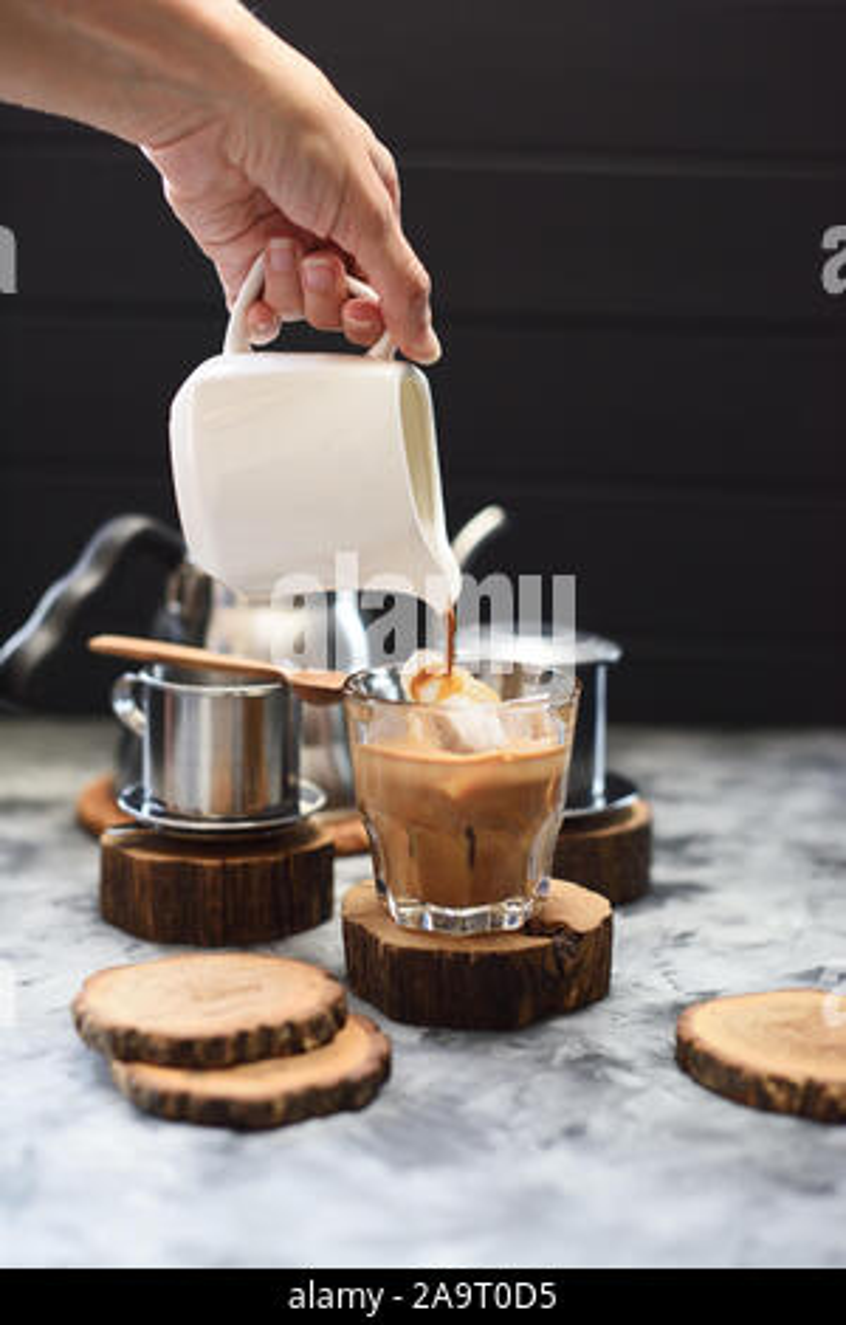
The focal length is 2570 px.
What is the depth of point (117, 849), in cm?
103.6
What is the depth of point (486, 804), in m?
0.942
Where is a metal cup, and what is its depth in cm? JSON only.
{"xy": [212, 742], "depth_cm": 104.6}
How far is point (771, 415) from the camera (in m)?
1.459
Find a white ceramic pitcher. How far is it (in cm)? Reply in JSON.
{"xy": [311, 469], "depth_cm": 90.4}
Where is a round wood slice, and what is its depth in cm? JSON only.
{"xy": [266, 1083], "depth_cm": 85.5}
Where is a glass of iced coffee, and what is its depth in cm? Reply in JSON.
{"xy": [461, 787], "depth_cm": 93.9}
